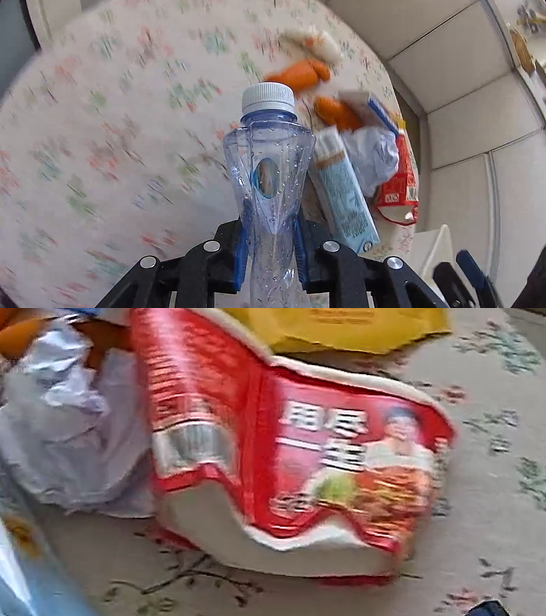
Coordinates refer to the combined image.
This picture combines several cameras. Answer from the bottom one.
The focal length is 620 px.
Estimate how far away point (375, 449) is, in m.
0.23
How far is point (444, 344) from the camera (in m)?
0.30
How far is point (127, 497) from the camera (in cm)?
23.4
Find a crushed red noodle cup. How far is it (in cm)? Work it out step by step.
Pixel: (284, 442)
Edges: (142, 401), (423, 519)
Size in pixels = sqrt((423 - 142)^2 + (519 - 401)^2) = 305 px
True size: about 10.6 cm
Distance from the camera = focal length * true size / size in pixels = 620 * 10.6 / 305 = 21.5 cm
